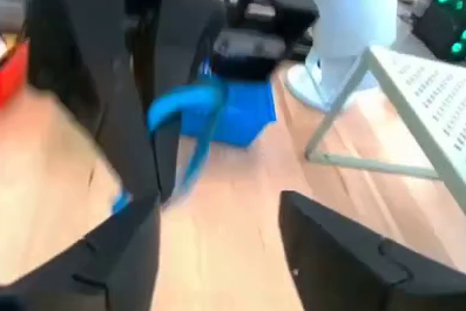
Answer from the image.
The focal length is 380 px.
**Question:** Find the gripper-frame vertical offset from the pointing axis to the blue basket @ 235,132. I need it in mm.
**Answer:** The up/down move of the end effector in its own frame that lines it up with the blue basket @ 235,132 is 85 millimeters down.

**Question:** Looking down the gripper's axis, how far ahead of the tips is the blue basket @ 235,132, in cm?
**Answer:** The forward offset of the blue basket @ 235,132 from the gripper's fingertips along the approach axis is 31 centimeters.

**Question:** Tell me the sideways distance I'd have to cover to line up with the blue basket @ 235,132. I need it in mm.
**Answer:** The horizontal offset in the image from the tool tip to the blue basket @ 235,132 is 41 millimeters to the right.

